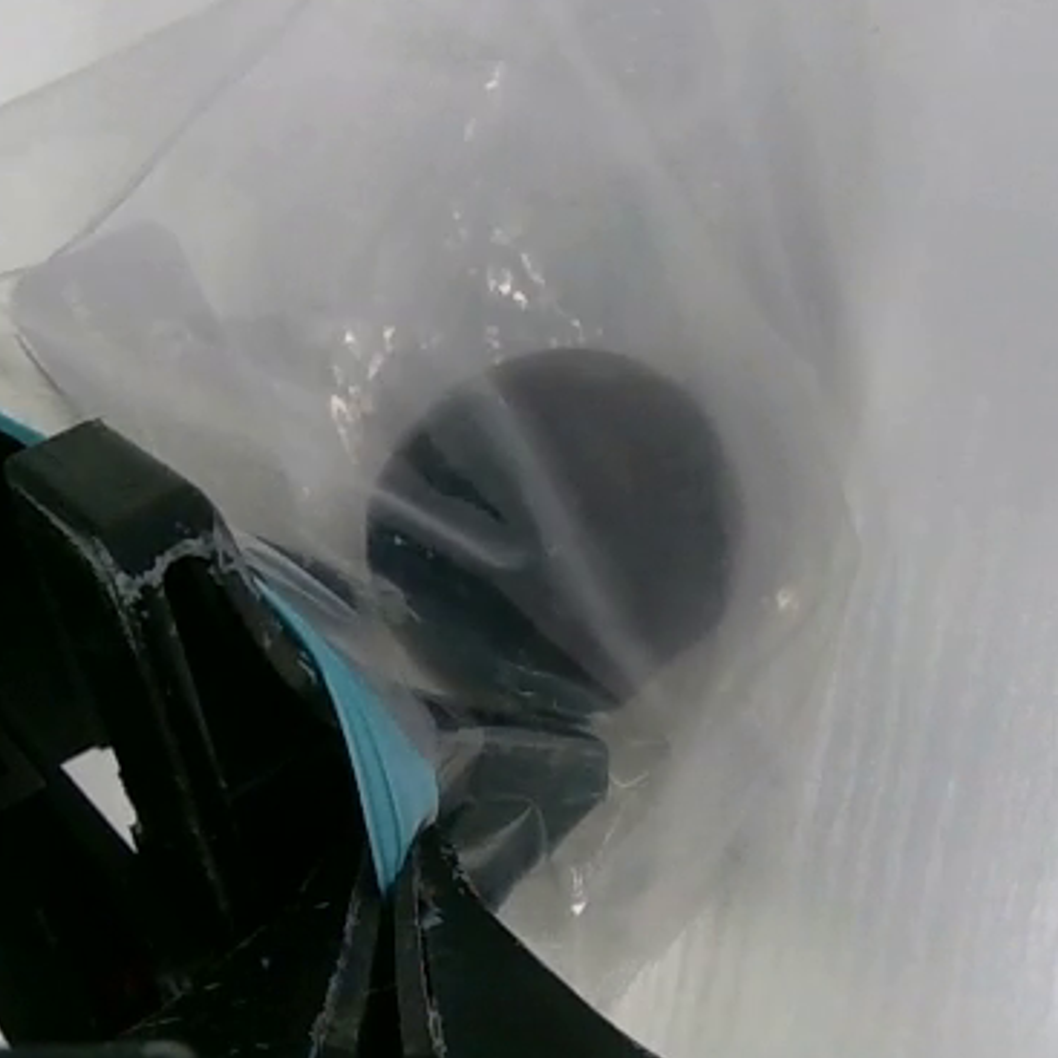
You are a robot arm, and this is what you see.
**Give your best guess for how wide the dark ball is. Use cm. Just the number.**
7.2

